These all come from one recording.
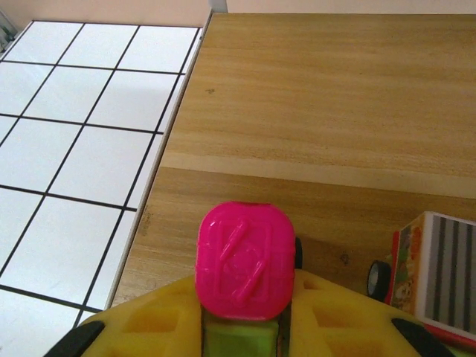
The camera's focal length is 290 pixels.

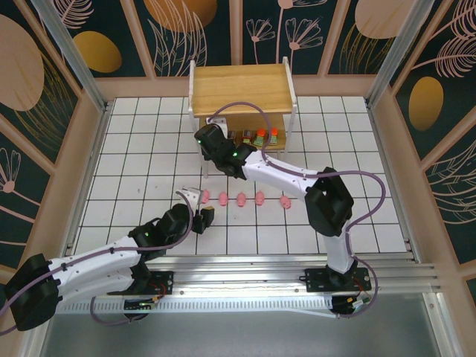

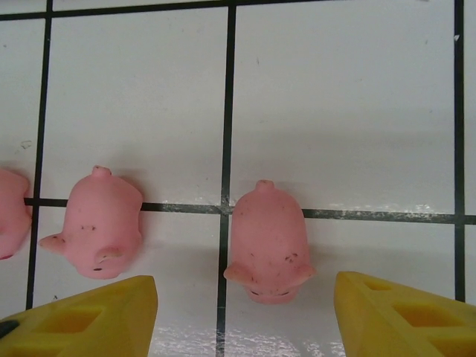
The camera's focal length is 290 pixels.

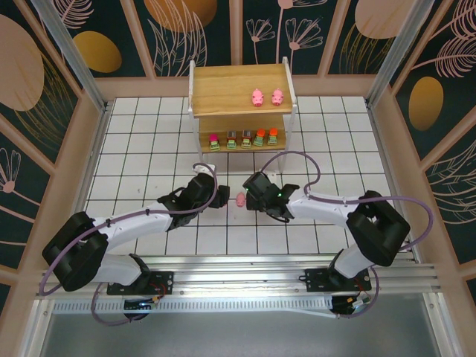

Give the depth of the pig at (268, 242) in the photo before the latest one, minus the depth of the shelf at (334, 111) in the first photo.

-0.034 m

